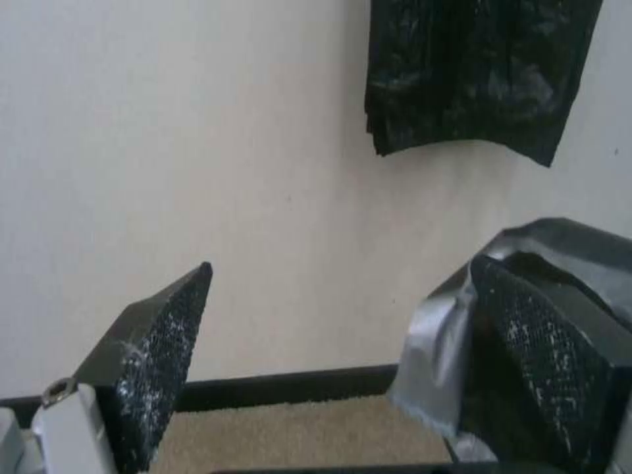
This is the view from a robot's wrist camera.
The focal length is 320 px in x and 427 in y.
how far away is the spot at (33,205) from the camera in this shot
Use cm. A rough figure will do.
Approx. 48 centimetres.

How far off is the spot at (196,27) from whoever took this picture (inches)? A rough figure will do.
Approx. 17 inches.

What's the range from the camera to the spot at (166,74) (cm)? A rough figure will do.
Approx. 44 centimetres.

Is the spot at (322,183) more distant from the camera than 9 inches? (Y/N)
Y.

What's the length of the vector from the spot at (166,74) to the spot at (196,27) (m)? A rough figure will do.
Approx. 0.06 metres.

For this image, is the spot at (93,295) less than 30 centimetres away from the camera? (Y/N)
N.

